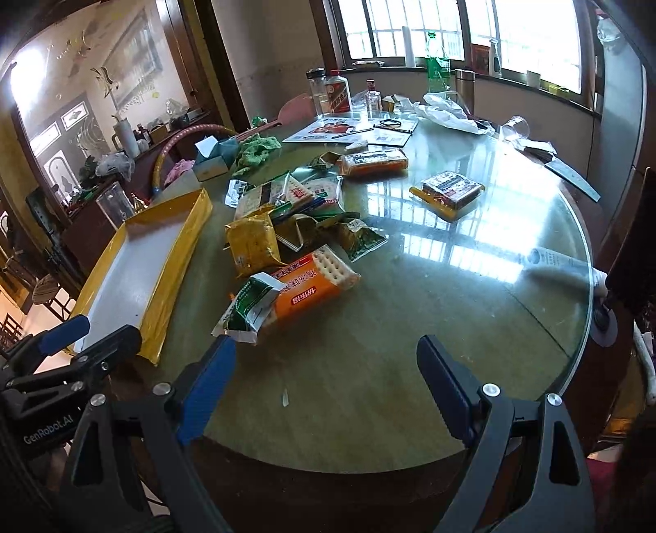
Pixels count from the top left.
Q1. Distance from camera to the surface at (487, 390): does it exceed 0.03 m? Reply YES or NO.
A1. YES

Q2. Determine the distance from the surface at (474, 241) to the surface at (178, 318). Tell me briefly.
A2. Estimated: 0.411 m.

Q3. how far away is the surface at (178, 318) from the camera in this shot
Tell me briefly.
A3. It's roughly 0.297 m from the lens.

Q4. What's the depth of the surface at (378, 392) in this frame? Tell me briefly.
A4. The depth is 0.202 m.

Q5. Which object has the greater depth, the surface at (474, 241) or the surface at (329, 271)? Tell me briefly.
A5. The surface at (474, 241) is the farther one.

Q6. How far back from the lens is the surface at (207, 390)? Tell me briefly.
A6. 0.080 m from the camera.

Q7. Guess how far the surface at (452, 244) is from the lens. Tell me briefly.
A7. That's 0.295 m.

